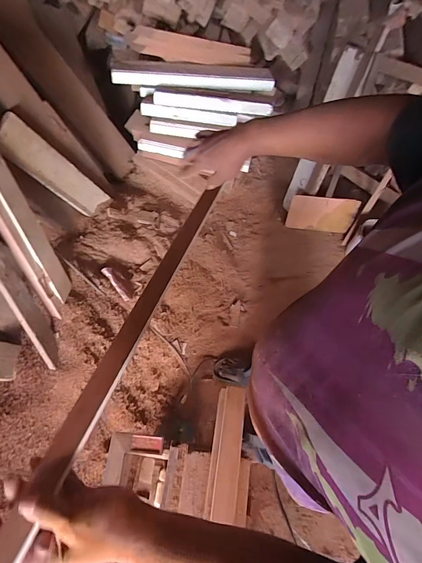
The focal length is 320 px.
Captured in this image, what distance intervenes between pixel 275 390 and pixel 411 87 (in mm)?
1330

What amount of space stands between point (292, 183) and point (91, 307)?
1178 millimetres

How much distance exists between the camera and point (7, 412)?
3.314 feet

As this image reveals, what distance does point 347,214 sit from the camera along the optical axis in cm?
160.9

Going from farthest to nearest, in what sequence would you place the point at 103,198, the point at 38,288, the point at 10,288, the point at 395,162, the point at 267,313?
the point at 267,313, the point at 103,198, the point at 38,288, the point at 10,288, the point at 395,162

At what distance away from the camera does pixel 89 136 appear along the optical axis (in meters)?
1.534

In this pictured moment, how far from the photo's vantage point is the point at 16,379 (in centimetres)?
104.8

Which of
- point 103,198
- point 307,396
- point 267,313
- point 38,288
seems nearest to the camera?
point 307,396

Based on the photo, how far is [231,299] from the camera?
1.569 metres

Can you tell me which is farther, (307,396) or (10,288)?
(10,288)

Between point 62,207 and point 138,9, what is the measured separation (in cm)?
92.8

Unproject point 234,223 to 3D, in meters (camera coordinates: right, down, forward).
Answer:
(0.126, -0.314, 1.714)

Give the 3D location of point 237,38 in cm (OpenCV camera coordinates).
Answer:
(13.5, -126.1, 164.0)

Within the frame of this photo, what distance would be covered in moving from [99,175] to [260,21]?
98.5 centimetres

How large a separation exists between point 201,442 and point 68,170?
4.041 ft

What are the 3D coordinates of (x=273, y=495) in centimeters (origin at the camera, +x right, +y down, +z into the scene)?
(24.8, 85.2, 126.1)

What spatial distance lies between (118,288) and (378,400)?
1.176m

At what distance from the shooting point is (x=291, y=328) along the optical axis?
14.85 inches

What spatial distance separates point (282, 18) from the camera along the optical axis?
1295mm

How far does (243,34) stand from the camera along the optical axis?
151.6 cm

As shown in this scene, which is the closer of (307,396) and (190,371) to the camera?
(307,396)

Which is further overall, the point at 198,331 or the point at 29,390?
the point at 198,331

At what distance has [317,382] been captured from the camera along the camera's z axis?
0.291m
